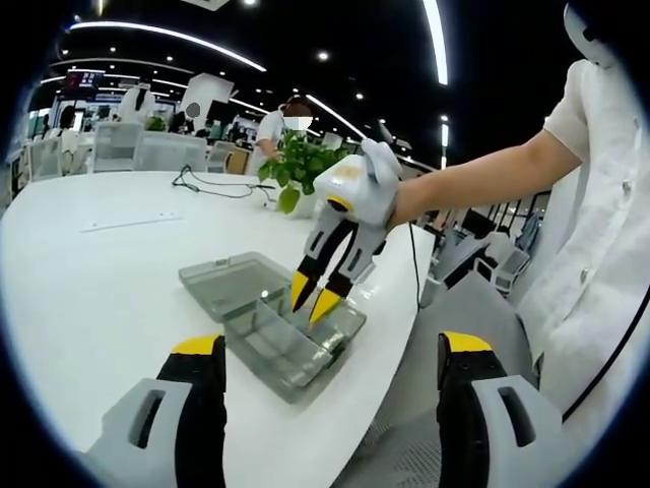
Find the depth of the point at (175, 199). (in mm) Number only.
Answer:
533
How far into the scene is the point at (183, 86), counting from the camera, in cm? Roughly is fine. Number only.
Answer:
351
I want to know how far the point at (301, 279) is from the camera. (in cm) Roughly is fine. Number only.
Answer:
24
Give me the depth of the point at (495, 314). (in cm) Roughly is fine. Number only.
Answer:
23
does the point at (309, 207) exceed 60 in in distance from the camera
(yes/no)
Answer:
no
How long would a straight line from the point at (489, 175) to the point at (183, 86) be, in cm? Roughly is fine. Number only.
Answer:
663
